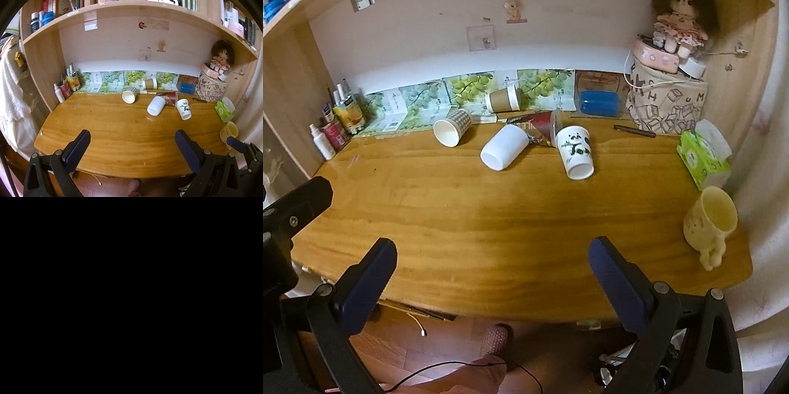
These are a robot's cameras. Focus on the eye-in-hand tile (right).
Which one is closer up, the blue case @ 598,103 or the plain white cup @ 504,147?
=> The plain white cup.
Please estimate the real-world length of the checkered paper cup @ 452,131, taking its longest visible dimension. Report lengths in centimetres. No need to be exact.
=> 10 cm.
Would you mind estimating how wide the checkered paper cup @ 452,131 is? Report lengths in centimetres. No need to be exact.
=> 6 cm.
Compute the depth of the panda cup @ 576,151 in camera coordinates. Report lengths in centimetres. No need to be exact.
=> 39 cm.
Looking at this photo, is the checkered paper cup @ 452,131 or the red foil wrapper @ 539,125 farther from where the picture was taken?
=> The checkered paper cup.
